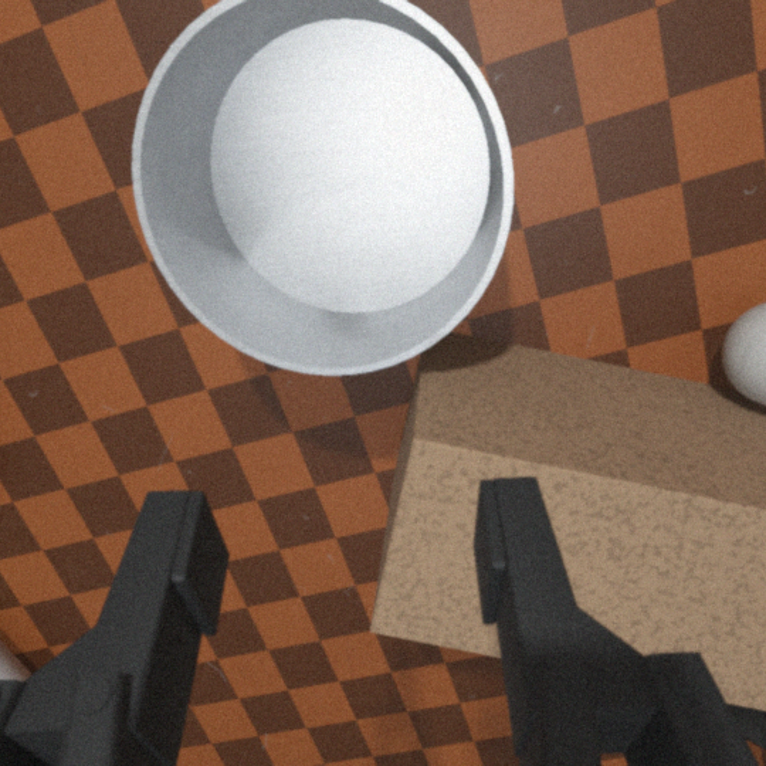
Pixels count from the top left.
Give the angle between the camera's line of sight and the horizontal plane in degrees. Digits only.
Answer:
66
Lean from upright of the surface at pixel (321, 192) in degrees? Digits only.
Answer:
90
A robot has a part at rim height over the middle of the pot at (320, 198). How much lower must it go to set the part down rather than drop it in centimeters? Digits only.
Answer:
6
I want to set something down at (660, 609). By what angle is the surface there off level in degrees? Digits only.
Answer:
0
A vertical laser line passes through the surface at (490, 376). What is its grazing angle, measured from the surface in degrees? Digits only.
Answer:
0
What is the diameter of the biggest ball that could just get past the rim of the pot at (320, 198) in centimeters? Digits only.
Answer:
12
